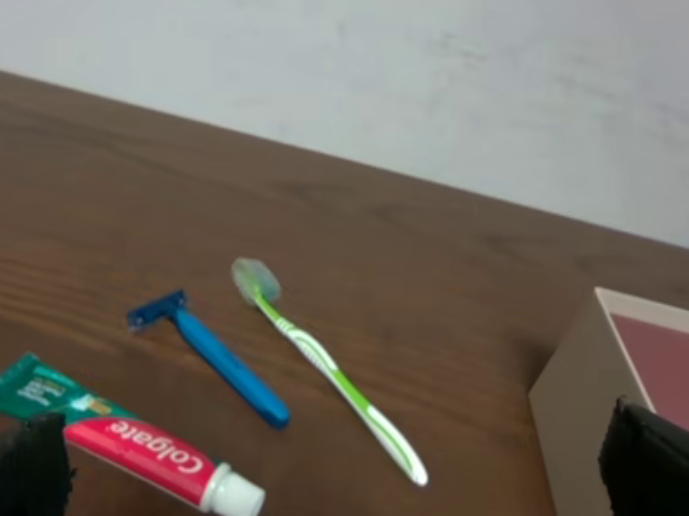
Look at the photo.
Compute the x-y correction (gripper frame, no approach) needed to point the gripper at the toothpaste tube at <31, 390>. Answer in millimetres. left 144 / down 115
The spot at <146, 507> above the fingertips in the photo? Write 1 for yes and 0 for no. 0
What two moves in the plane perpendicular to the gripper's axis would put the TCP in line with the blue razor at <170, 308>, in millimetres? left 96 / down 118
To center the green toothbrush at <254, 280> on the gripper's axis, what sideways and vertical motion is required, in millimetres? left 49 / down 122
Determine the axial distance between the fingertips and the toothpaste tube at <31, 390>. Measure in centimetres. 14.2
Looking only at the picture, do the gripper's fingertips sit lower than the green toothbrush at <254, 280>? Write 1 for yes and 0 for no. 1
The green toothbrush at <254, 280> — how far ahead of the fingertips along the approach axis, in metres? 0.262
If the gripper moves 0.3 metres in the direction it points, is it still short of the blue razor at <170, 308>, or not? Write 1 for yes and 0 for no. 0
